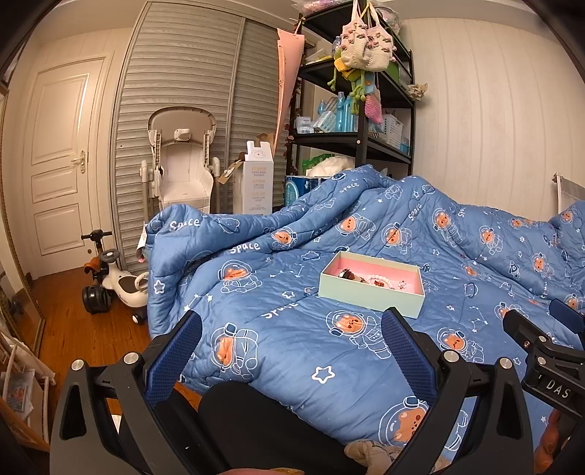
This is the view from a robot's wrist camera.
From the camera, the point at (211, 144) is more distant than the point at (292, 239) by 29.3 inches.
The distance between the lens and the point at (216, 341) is 12.3 inches.
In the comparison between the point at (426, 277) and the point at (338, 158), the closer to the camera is the point at (426, 277).
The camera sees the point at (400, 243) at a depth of 24.2 inches.
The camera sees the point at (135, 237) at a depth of 50.0 inches.
